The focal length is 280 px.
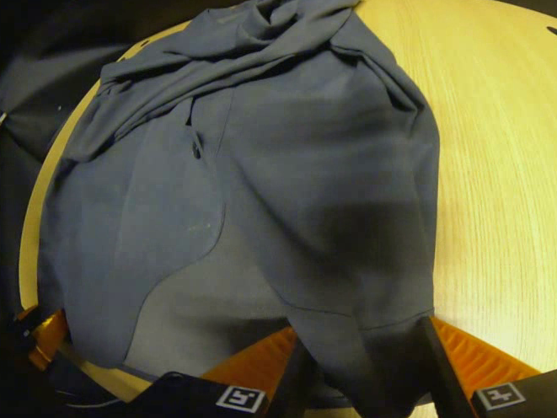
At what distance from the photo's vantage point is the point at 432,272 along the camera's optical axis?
0.127m

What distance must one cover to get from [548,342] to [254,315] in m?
0.184

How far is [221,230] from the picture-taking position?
0.179 m

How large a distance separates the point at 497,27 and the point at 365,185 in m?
0.355

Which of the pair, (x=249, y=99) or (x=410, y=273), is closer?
(x=410, y=273)

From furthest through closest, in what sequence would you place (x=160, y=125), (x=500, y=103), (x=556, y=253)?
(x=160, y=125)
(x=500, y=103)
(x=556, y=253)

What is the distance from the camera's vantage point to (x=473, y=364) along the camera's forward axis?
70mm

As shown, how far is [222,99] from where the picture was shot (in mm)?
232

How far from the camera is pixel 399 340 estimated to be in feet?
0.384

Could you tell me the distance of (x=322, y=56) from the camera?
0.222 m

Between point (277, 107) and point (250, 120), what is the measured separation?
0.024 meters

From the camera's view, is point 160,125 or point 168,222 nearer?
point 168,222

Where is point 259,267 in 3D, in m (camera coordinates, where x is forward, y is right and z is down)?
(0.160, -0.013, 0.039)

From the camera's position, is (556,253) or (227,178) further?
(227,178)

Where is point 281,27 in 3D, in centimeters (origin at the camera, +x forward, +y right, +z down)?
(20.2, -1.4, -18.9)

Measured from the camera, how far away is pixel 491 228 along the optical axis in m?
0.124

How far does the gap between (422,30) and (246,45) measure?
205mm

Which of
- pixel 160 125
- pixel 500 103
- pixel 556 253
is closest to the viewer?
pixel 556 253

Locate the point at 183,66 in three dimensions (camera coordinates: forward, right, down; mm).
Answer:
(279, -134, -190)

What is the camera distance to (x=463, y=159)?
0.147m

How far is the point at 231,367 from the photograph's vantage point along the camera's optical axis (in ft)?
0.320

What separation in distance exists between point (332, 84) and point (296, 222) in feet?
0.444
